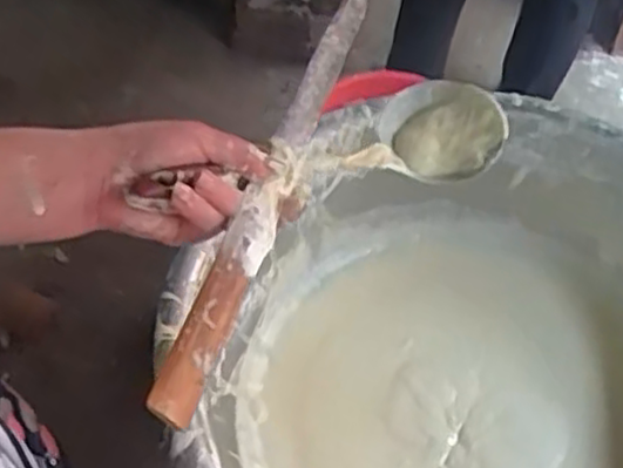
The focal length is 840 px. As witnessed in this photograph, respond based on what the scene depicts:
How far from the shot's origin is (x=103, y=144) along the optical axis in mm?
469

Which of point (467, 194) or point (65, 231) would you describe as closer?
point (65, 231)

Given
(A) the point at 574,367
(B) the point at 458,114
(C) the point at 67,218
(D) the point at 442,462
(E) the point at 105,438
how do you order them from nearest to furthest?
1. (C) the point at 67,218
2. (B) the point at 458,114
3. (D) the point at 442,462
4. (A) the point at 574,367
5. (E) the point at 105,438

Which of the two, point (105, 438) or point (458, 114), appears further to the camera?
point (105, 438)

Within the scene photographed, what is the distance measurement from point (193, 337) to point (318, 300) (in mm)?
551

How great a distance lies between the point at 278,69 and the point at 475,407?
1.176 meters

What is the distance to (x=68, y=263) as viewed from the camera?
5.331 ft

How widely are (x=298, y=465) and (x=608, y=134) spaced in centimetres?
46.5

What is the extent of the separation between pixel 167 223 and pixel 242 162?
57 mm

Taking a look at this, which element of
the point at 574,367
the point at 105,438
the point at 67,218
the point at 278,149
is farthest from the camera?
the point at 105,438

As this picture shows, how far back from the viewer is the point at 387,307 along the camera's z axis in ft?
3.146

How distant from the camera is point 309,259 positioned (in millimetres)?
955

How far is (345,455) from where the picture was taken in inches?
33.91

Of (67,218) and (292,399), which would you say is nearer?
(67,218)

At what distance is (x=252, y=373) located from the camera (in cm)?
90.2

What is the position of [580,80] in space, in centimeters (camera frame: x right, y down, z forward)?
(64.5, -37.0, 204.7)

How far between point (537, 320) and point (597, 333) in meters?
0.068

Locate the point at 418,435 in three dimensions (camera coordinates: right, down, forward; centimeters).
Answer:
(10.9, 20.7, 87.4)

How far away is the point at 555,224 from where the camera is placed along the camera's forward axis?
0.966 meters

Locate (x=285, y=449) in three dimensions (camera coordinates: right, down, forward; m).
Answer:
(-0.026, 0.218, 0.854)

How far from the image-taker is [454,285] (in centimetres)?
98.0

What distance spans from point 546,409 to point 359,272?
0.814 feet

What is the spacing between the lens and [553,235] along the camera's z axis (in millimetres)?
971
